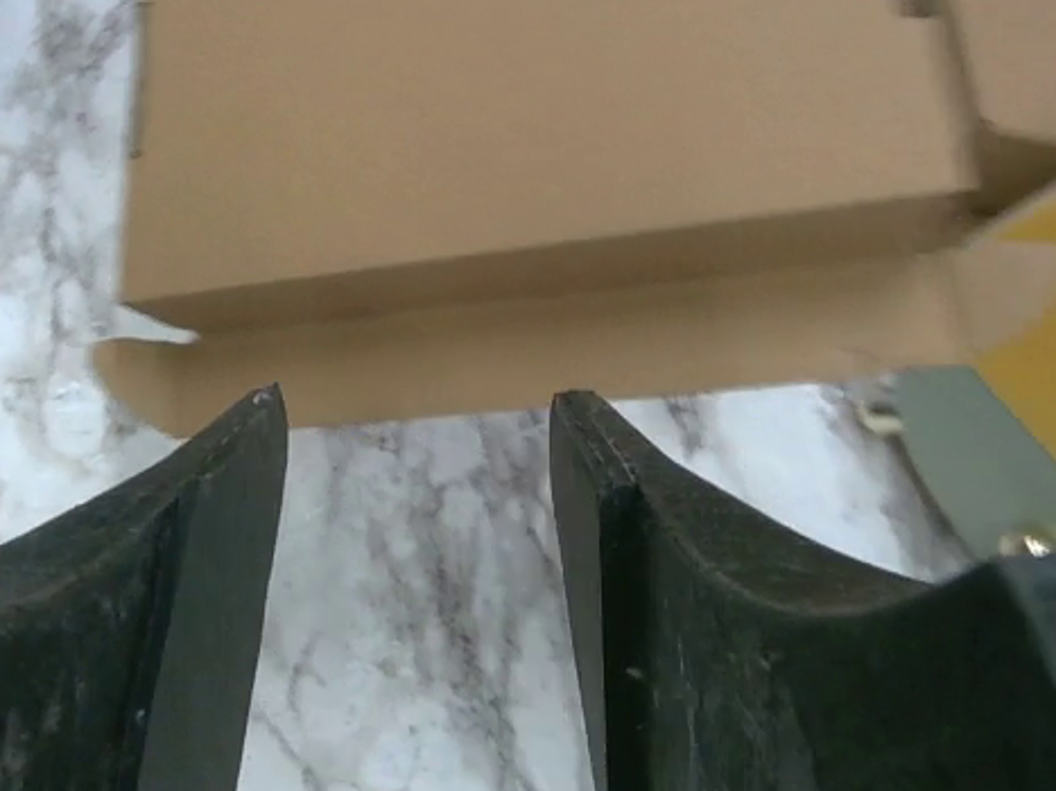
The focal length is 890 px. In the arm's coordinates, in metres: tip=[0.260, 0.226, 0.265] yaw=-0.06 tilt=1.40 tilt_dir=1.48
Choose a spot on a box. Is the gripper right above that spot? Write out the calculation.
Box: at (663, 123)
Going straight down, the gripper lands at: (333, 637)
Offset right in the image ≈ 0.055 m
Offset up in the image ≈ 0.072 m
Image right, in the arm's axes = (cos(yaw), sin(yaw)) = (cos(-0.06), sin(-0.06)) = (0.998, -0.060)
Image up, in the arm's axes = (-sin(yaw), cos(yaw)) = (0.060, 0.998)
Move = offset right * image right + offset up * image up = 0.055 * (0.998, -0.060) + 0.072 * (0.060, 0.998) = (0.059, 0.069) m
New position = tip + move = (0.260, 0.226) + (0.059, 0.069) = (0.319, 0.295) m
Distance to move = sqrt(0.059^2 + 0.069^2) = 0.091 m
Lined up (within 0.02 m)? 0.091 >= 0.02, so no
